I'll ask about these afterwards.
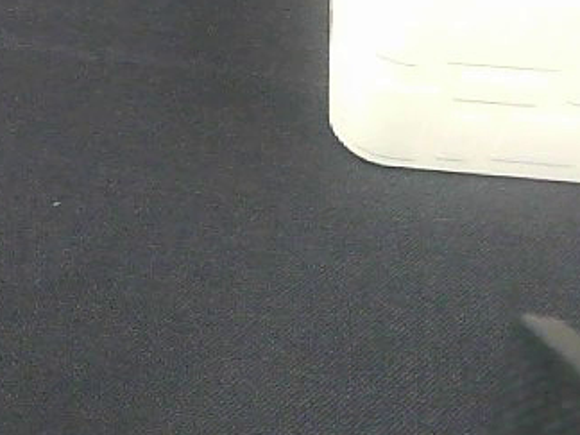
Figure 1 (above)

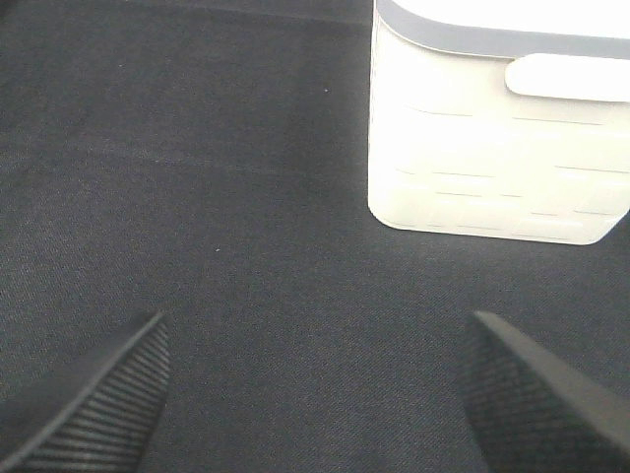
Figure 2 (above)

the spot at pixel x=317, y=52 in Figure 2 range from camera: 0.585m.
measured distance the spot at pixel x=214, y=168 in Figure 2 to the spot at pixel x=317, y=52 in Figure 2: 0.211m.
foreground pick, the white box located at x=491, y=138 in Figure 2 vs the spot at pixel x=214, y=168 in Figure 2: The white box located at x=491, y=138 in Figure 2.
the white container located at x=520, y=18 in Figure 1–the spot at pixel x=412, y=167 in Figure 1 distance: 0.121m.
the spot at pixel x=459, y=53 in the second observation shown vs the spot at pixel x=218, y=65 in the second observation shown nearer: The spot at pixel x=459, y=53 in the second observation shown.
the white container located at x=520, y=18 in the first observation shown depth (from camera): 0.331m.
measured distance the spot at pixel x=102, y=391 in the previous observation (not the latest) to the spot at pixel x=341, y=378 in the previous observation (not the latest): 0.098m.
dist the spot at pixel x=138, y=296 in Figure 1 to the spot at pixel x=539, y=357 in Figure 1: 0.301m.
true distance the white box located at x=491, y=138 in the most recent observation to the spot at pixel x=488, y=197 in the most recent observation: 0.068m.
